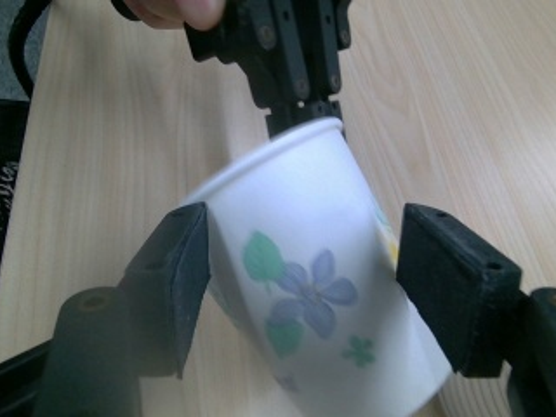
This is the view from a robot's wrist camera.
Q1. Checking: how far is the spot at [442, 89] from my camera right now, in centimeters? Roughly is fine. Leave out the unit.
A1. 33

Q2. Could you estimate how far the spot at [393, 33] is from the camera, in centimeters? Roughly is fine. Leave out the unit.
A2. 35

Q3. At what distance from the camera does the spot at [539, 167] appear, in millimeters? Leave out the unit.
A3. 312

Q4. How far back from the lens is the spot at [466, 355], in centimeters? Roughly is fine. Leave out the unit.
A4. 7

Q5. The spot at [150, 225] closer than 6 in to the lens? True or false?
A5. False.

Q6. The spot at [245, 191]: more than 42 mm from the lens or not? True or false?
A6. True.

